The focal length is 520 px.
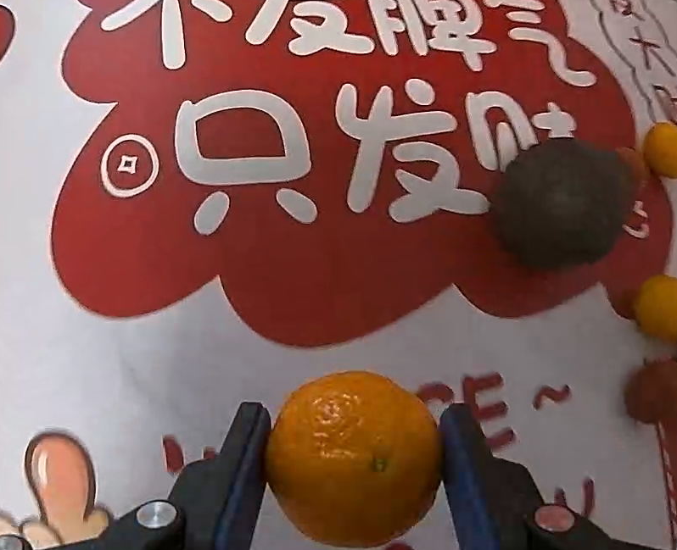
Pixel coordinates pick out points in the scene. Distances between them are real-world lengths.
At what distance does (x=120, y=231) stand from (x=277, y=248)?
6.4 cm

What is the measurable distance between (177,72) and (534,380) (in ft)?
0.69

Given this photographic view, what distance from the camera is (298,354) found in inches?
7.58

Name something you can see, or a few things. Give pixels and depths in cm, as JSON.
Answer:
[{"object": "tangerine", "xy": [355, 456], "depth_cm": 9.7}]

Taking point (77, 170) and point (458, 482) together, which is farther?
point (77, 170)

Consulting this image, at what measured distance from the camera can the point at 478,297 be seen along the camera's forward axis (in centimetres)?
21.6

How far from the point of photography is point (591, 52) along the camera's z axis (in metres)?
0.29

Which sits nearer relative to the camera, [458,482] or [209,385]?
[458,482]

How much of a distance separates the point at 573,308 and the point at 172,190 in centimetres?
18.5

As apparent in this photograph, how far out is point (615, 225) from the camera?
0.642 ft

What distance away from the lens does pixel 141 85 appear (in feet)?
0.71

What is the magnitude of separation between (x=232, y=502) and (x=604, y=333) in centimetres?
20.4

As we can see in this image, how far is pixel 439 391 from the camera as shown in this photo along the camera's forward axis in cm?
19.9

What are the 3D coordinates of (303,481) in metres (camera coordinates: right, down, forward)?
(-0.007, 0.041, 0.098)

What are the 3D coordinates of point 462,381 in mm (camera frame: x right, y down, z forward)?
(50, 43, 203)

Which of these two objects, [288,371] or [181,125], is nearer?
[288,371]

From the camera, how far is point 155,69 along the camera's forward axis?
22.1 cm

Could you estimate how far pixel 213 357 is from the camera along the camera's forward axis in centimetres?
18.6
